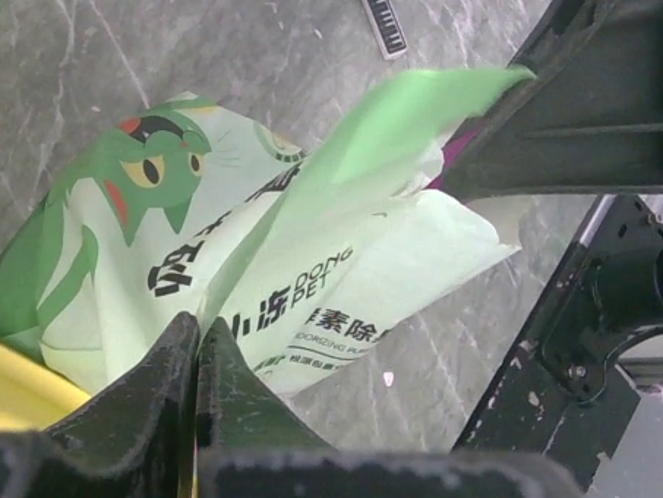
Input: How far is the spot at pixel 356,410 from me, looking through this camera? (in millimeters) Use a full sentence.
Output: In camera coordinates, the spot at pixel 356,410 has a depth of 447 mm.
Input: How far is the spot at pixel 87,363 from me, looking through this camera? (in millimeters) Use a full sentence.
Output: In camera coordinates, the spot at pixel 87,363 has a depth of 248 mm.
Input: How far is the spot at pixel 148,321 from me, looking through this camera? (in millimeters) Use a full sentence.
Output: In camera coordinates, the spot at pixel 148,321 has a depth of 229 mm.
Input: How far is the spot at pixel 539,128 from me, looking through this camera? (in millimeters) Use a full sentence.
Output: In camera coordinates, the spot at pixel 539,128 has a depth of 242 mm.
